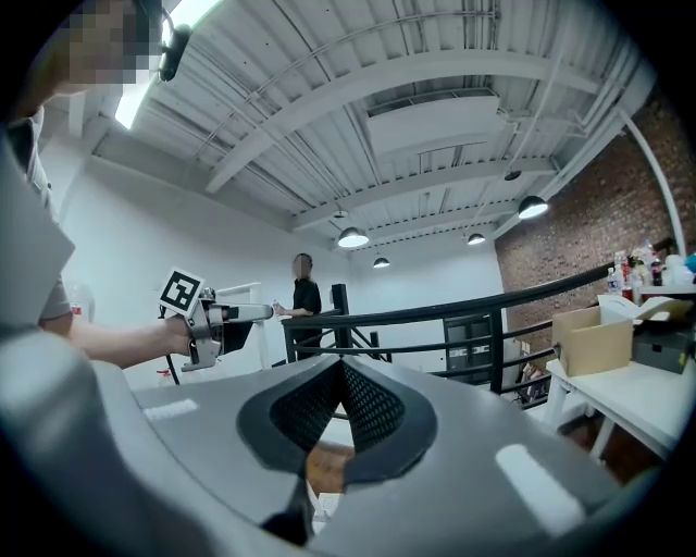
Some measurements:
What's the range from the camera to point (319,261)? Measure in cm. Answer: Approx. 432.8 cm
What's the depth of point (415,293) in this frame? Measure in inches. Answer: Approx. 215.7 in
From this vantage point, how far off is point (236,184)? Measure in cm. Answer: Approx. 214.8 cm
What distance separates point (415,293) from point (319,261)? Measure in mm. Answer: Approx. 3535 mm
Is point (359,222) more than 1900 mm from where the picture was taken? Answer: Yes
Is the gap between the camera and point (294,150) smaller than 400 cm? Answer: Yes
